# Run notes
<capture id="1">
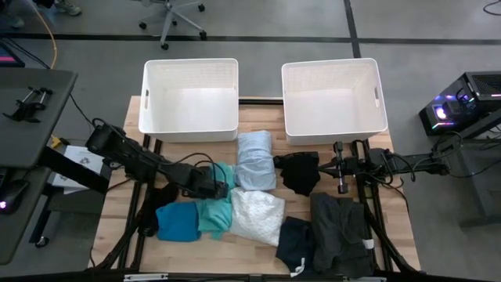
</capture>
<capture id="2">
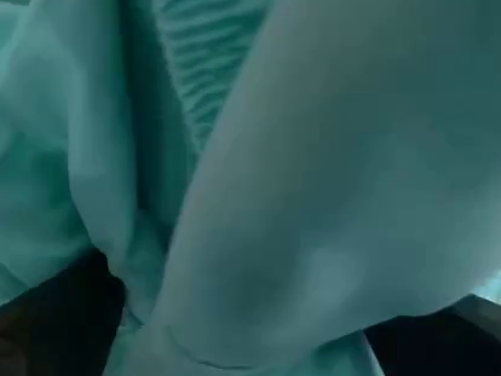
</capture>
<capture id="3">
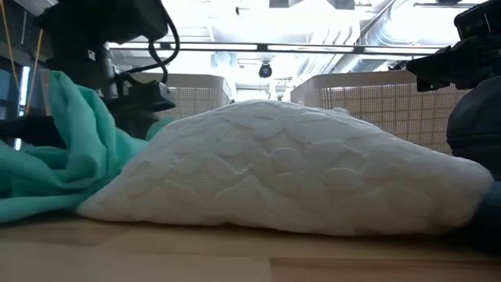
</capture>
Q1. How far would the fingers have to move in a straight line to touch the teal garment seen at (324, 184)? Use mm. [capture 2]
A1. ~55 millimeters

